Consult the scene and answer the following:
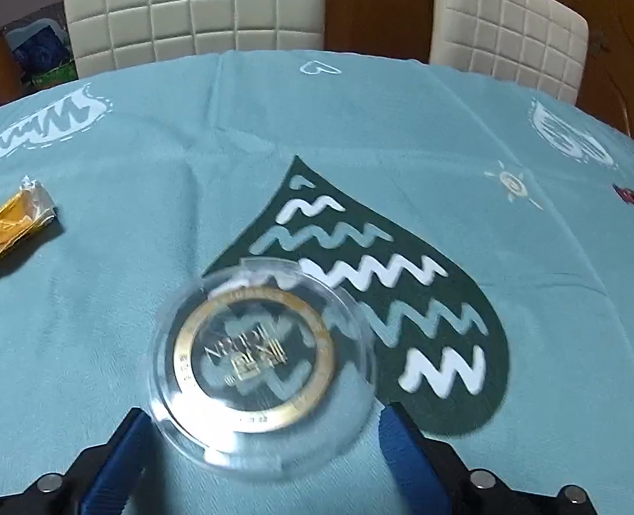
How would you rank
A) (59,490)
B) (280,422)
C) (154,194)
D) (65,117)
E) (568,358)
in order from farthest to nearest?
1. (65,117)
2. (154,194)
3. (568,358)
4. (280,422)
5. (59,490)

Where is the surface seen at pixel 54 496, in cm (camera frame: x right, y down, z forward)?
(-5.7, 5.2, 5.0)

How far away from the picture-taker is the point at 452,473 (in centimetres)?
7.3

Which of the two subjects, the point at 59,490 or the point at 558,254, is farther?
the point at 558,254

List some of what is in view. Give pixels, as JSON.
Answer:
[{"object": "gold ring", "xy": [260, 363]}]

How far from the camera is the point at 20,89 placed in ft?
4.700

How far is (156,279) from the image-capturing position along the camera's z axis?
151 mm

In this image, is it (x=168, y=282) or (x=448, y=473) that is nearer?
(x=448, y=473)

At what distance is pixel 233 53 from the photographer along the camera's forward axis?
1.258 ft

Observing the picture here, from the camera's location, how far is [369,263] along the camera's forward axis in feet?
0.555

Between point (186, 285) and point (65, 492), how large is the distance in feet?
0.345

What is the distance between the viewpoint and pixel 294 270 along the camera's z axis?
0.529 ft

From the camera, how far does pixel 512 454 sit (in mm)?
113

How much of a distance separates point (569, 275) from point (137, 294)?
243mm

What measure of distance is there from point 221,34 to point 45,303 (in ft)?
1.621

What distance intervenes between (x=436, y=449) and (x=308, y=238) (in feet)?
0.381

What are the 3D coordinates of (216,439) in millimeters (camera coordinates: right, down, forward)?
(-34, 62, 108)

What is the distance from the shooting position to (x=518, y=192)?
0.769 ft
